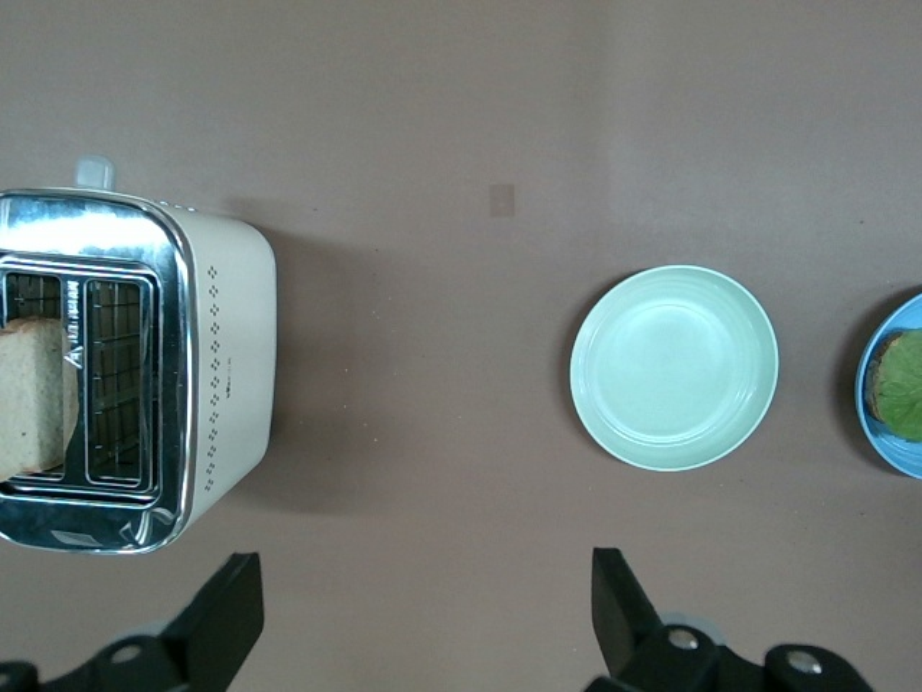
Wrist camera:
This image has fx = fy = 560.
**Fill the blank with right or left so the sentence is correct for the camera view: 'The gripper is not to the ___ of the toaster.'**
Left.

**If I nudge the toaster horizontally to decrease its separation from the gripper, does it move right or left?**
Right.

